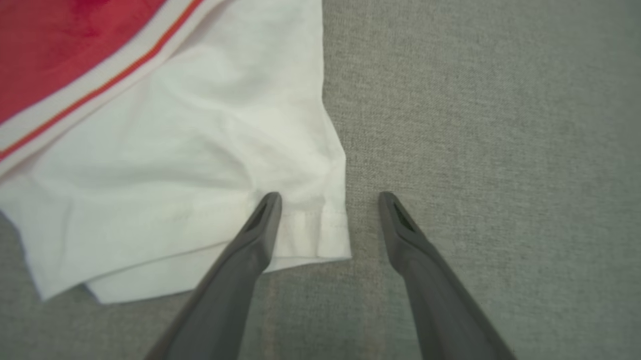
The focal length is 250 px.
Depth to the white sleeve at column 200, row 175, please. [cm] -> 9.9 cm.
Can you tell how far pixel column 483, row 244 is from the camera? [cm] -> 10.4 cm.
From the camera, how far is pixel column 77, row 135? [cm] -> 9.6 cm.
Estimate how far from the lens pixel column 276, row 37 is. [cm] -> 11.4 cm.
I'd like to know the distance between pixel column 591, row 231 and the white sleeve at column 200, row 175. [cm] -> 17.9 cm.
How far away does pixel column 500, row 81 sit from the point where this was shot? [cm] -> 12.7 cm.
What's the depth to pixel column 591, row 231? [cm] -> 11.1 cm.
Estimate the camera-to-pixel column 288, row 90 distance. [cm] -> 11.0 cm.
